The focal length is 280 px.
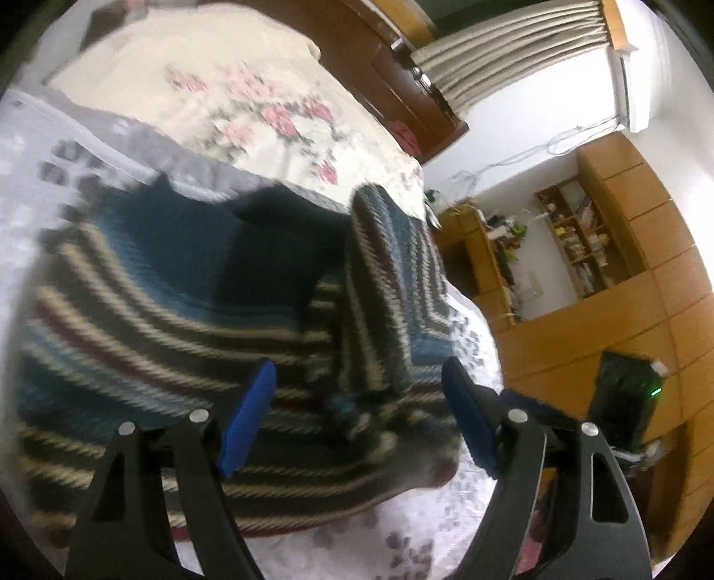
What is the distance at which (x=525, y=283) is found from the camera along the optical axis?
2316 millimetres

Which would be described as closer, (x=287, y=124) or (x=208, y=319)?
(x=208, y=319)

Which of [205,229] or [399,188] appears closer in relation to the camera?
[205,229]

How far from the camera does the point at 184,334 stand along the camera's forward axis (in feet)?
0.465

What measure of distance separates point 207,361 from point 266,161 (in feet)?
1.851

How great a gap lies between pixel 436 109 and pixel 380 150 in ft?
2.005

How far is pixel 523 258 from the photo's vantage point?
7.783 ft

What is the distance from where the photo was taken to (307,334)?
189mm

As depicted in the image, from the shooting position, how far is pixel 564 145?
1.591 metres

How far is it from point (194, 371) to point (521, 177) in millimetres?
2719

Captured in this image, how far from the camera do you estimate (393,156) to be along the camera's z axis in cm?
133.9

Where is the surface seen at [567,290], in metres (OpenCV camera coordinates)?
(1.888, -0.035, 1.960)

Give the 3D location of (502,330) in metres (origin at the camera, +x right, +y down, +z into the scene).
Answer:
(1.045, 0.265, 1.803)

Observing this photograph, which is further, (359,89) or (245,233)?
(359,89)

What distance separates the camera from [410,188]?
1352 mm

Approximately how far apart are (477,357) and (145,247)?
550 millimetres

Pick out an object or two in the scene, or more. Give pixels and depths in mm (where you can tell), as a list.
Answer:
- pale patterned bedspread [402, 536]
- dark wooden headboard [393, 67]: 1118 mm
- white air conditioner [634, 85]
- sweater [179, 304]: 145 mm

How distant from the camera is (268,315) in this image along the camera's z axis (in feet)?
0.600
